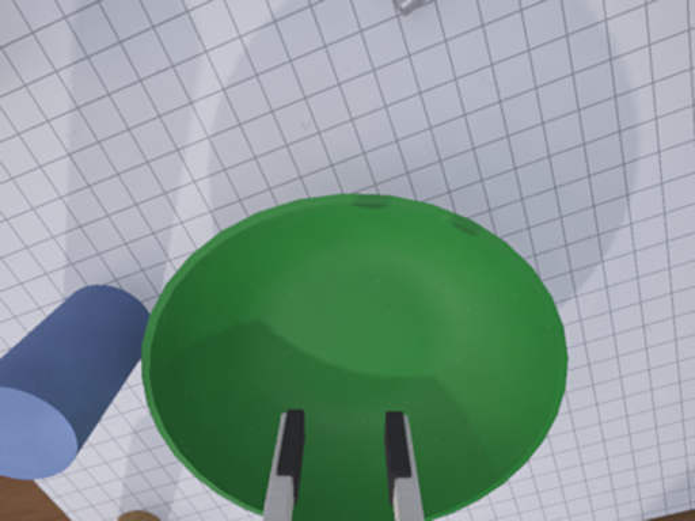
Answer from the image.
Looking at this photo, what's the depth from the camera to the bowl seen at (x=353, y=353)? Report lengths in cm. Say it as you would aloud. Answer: twenty centimetres
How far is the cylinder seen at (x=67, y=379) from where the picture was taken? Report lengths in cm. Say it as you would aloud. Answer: fifteen centimetres
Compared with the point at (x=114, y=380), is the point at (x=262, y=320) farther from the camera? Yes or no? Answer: yes
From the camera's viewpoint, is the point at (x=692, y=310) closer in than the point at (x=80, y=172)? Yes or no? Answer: no
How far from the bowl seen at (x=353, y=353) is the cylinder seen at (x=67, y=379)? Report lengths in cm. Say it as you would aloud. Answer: eleven centimetres
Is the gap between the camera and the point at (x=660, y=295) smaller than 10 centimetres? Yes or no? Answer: no
